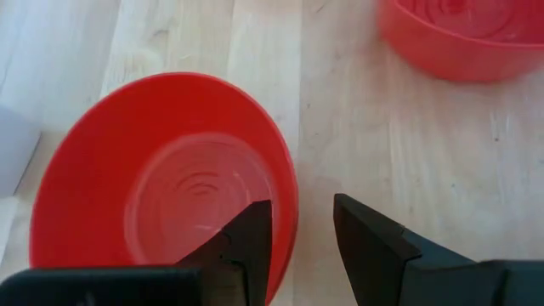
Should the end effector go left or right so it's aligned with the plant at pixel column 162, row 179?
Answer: Left, I think.
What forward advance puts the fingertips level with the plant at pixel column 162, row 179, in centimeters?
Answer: 4.1 centimeters or so.
